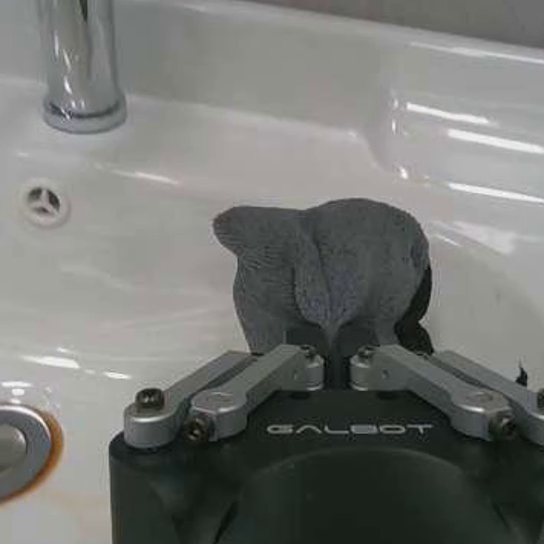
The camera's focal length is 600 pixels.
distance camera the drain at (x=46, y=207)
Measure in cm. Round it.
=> 34 centimetres.
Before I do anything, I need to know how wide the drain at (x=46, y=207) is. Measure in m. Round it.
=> 0.03 metres.
